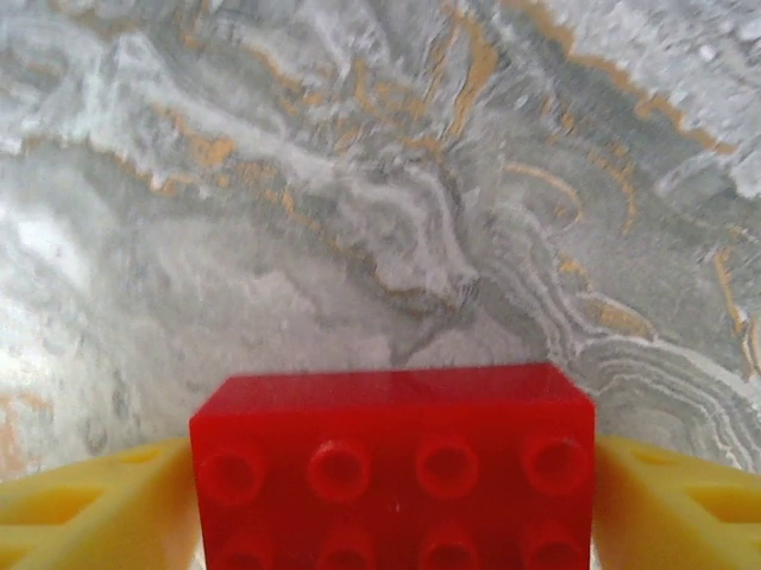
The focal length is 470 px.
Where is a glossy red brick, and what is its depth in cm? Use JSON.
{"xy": [426, 469], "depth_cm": 7.1}
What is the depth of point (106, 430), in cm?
9.3
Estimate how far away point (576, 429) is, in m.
0.073
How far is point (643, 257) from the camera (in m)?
0.087
